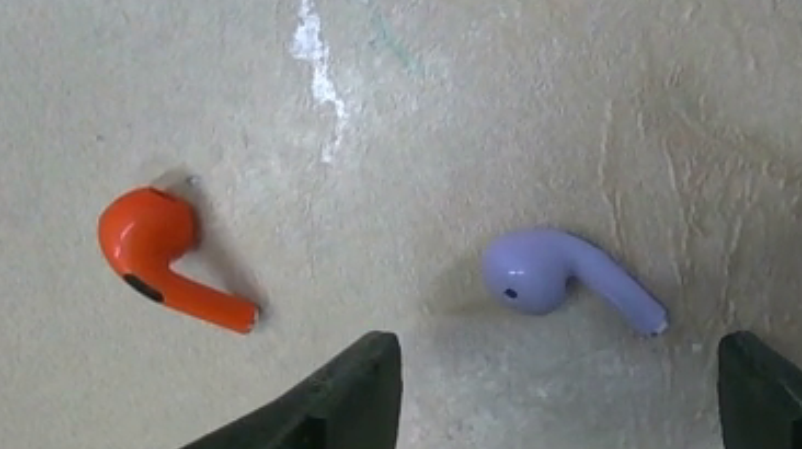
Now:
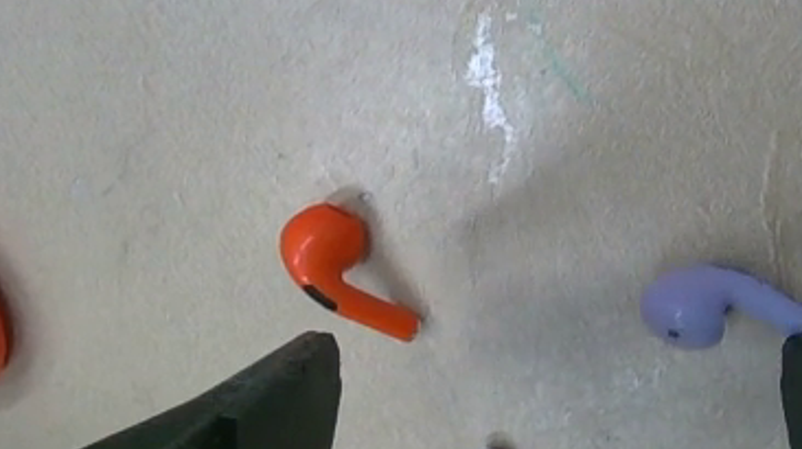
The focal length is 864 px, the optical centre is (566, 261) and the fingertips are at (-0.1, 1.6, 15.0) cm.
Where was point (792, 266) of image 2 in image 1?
[634, 239]
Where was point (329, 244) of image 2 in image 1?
[154, 231]
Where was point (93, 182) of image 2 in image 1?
out of view
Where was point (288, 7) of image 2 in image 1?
out of view
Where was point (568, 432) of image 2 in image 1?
[419, 423]
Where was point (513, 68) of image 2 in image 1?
[341, 40]
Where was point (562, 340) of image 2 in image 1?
[407, 327]
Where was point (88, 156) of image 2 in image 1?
out of view
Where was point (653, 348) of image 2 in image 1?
[500, 329]
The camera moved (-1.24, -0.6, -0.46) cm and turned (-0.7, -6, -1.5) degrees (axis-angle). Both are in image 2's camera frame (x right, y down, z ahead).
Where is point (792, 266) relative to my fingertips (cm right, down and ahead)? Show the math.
Same point in image 1: (634, 239)
Lens distortion: small
With the camera's turn undone = (634, 239) rotated by (0.7, 6, 1.5) degrees = (727, 231)
Shift in x = 727 - 792 = -65 px
Pixels from centre = 727 - 566 = 161 px
Depth = (focal length · move right - pixels from centre · move ahead) / shift = (864 · (-1.24) - 161 · (-0.46)) / (-65) = (-1071.36 - (-74.06)) / (-65) = -997.3 / (-65) = 15.3 cm
Right of the camera = (x - centre x) · depth / focal length = (792 - 566) · 15.3 / 864 = 4.0 cm
Down from the camera = (y - centre y) · depth / focal length = (266 - 261) · 15.3 / 864 = 0.1 cm
Offset = (right, down, depth) - fingertips = (4.0, 0.1, 15.3) - (-0.1, 1.6, 15.0) = (4.1, -1.5, 0.3) cm
Between the fingers? maybe
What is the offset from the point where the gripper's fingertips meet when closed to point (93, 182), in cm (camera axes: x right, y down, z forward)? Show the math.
Same point in image 1: out of view, so can't triangulate
Depth by eye ≈ 18.7 cm
Right of the camera ≈ -10.4 cm
Down from the camera ≈ -1.7 cm
Offset = (right, down, depth) - fingertips = (-10.4, -1.7, 18.7) - (-0.1, 1.6, 15.0) = (-10.3, -3.3, 3.7) cm
Between the fingers? no
